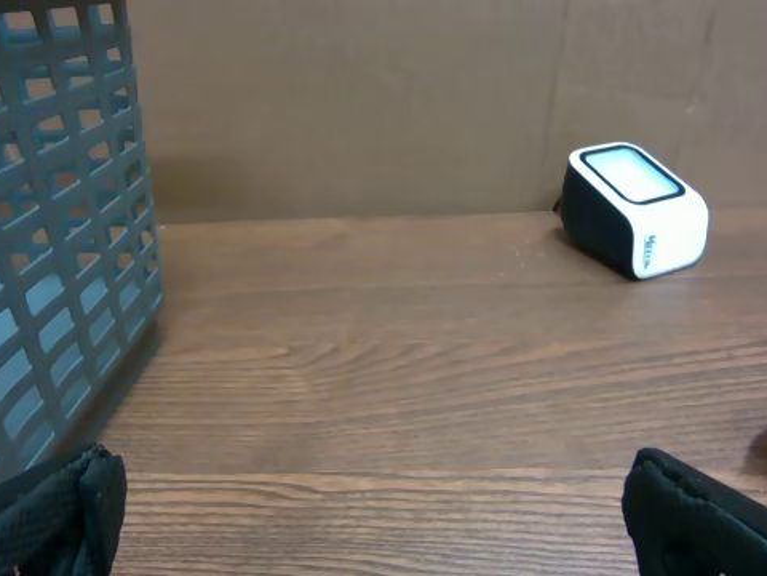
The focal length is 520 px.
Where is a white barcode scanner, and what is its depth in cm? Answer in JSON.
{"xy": [630, 210], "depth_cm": 45.0}
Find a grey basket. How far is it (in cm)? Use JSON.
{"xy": [5, 272], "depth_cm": 22.7}
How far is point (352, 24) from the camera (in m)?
0.532
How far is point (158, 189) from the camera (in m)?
0.643
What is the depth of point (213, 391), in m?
0.369
